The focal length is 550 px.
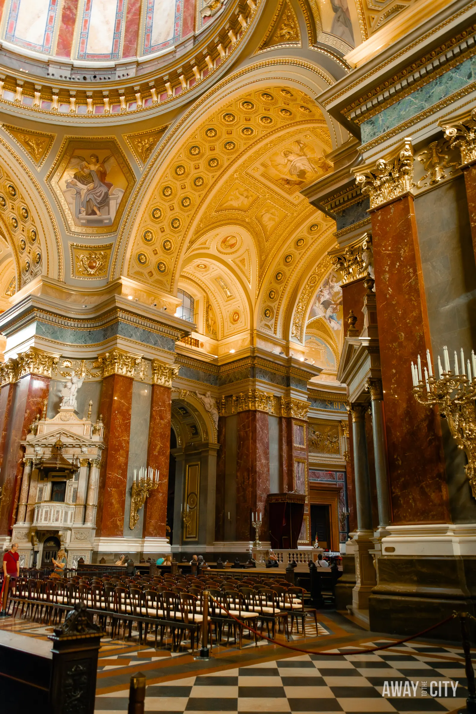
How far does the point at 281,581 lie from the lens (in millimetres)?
8797

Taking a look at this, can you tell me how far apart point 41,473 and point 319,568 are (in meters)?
8.21

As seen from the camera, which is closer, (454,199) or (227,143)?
(454,199)

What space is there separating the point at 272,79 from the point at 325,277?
10088mm

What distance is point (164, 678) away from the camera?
4871mm

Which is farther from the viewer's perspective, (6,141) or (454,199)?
(6,141)

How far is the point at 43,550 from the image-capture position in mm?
14852

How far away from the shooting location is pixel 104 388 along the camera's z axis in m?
16.8

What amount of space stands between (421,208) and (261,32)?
28.9 feet

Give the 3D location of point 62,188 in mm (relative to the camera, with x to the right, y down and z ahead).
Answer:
(-5891, -5661, 18422)

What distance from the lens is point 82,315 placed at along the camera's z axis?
57.7 feet

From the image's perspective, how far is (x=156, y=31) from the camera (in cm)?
1867

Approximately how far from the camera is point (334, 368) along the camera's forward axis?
27.2 m

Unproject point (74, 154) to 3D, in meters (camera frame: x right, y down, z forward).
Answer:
(-5.44, -6.74, 18.30)

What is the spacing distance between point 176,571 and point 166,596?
21.0 ft

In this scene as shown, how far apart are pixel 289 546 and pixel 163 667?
14.6 m

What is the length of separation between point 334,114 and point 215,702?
28.7 ft

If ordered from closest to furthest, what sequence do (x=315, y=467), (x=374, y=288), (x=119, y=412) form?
1. (x=374, y=288)
2. (x=119, y=412)
3. (x=315, y=467)

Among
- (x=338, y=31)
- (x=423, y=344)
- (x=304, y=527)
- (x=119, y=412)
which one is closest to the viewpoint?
(x=423, y=344)

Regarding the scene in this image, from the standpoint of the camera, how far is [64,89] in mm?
17453

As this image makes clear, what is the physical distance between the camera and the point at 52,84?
1733cm

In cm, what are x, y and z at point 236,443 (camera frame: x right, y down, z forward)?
(-4, 328, 2086)

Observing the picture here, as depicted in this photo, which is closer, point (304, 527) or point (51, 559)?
point (51, 559)
